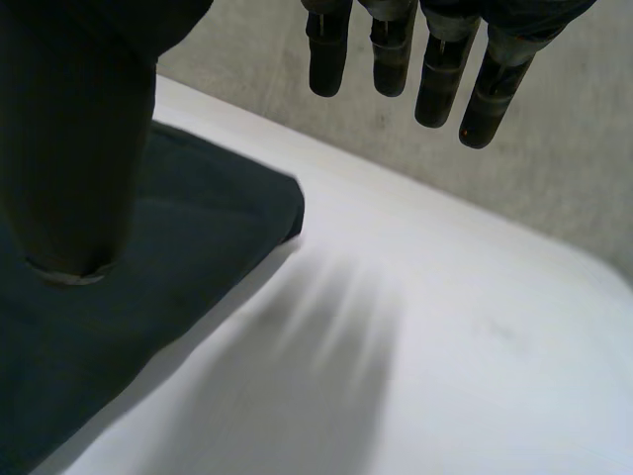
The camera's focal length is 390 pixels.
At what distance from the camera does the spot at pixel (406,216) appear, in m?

0.501 m

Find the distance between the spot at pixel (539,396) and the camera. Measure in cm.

27.1 cm

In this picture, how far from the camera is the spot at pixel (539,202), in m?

0.641 m

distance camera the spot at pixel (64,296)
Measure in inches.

7.8 in

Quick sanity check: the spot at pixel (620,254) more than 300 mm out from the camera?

yes

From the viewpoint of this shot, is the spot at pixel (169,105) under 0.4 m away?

no

